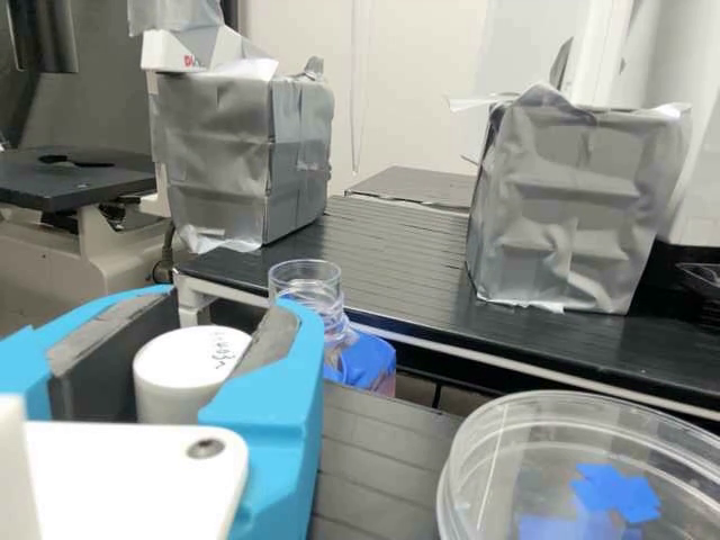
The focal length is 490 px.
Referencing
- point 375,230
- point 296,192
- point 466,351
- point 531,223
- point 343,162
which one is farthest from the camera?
point 343,162

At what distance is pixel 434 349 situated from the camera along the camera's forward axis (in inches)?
10.13

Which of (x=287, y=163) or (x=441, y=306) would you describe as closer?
(x=441, y=306)

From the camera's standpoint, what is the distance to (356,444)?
166mm

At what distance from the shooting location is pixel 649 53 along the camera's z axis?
0.309 metres

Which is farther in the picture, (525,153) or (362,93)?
(362,93)

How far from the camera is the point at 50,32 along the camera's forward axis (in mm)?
393

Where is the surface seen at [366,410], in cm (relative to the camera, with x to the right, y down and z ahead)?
(0.1, 5.2, 18.3)

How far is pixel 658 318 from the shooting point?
28.9cm

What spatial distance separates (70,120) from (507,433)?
1.157 meters

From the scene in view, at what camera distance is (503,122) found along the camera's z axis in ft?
0.866

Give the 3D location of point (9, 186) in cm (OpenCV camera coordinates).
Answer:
(-26.4, -6.2, 36.9)

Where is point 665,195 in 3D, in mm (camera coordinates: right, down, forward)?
(160, -40, 265)

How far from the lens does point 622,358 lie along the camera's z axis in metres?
0.241

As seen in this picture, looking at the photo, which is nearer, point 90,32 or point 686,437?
point 686,437

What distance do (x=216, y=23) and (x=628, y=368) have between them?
0.338m

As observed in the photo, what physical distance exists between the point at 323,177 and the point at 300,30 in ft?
2.945

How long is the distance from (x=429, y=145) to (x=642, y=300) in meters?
0.879

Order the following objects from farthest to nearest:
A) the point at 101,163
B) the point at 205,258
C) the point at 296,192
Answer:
the point at 101,163, the point at 296,192, the point at 205,258

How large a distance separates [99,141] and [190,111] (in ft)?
2.734

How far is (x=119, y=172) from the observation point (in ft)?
1.441

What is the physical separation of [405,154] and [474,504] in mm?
1081

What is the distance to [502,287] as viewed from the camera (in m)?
0.292
